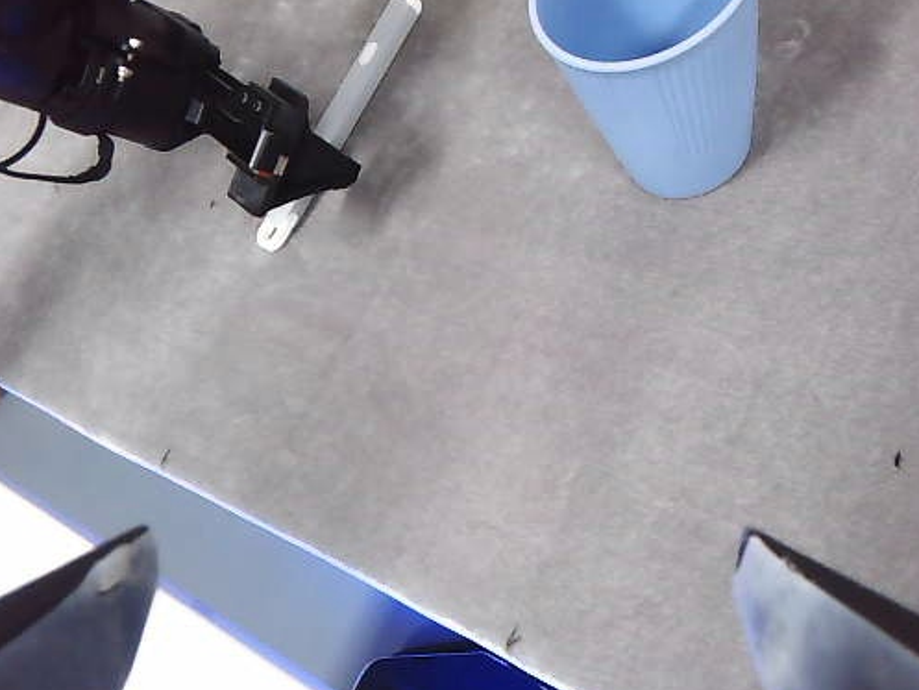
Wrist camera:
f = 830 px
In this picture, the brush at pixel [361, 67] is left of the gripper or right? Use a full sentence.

Aligning the TCP with the brush at pixel [361, 67] requires a shift to the left.

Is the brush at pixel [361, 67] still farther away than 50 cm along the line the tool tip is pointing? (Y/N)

N

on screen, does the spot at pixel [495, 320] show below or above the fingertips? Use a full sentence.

The spot at pixel [495, 320] appears above the fingertips in the 2D image.

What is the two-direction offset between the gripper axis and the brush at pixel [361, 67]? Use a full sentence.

In the gripper's own frame, pointing the fingers straight at the brush at pixel [361, 67] calls for a shift of 5.0 cm left and 7.0 cm up.

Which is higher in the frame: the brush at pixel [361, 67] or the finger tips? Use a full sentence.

In the frame, the brush at pixel [361, 67] appears higher than the finger tips.

